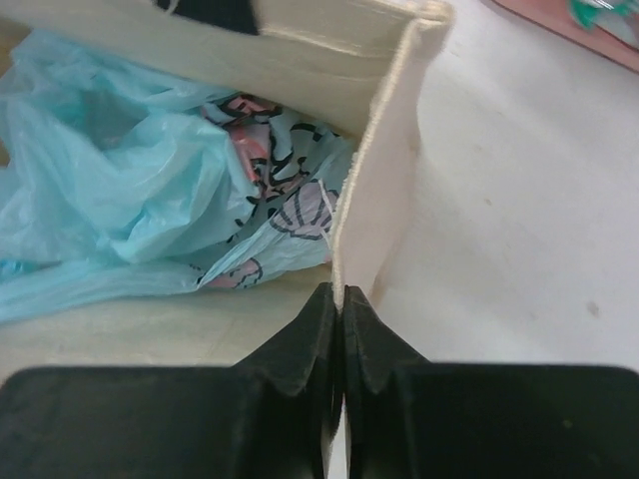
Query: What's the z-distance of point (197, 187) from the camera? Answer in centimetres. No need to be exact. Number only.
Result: 25
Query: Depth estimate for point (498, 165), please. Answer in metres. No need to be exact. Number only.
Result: 0.37
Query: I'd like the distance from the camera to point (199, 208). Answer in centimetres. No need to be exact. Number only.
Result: 26
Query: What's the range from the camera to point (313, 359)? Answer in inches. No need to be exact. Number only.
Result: 3
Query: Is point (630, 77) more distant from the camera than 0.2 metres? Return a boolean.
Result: True
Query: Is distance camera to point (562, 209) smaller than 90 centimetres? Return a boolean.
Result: True
